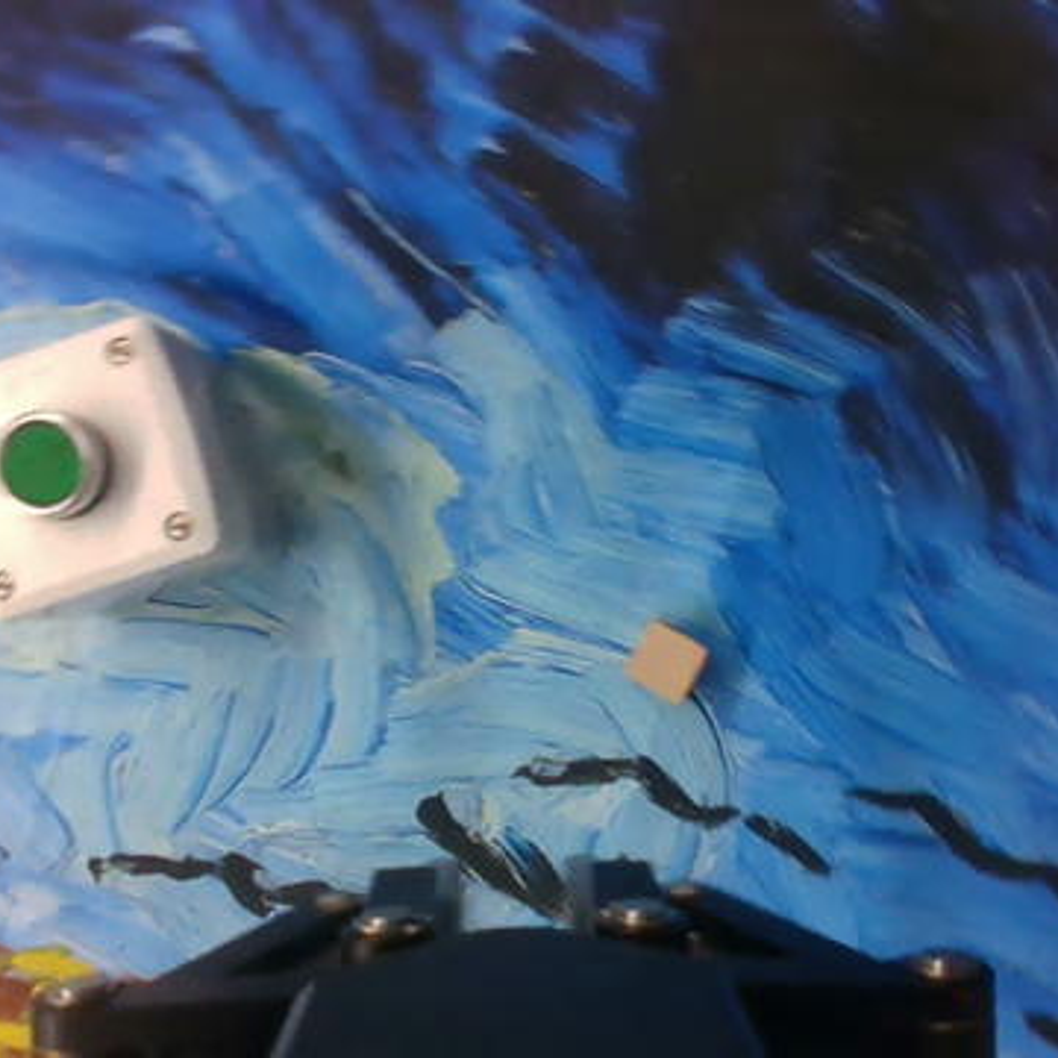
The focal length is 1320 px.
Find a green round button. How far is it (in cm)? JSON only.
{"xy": [42, 459], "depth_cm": 34.5}
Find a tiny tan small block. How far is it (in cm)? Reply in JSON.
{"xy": [668, 659], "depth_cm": 39.5}
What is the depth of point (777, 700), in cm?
40.7
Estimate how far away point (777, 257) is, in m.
0.413
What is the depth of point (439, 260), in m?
0.422
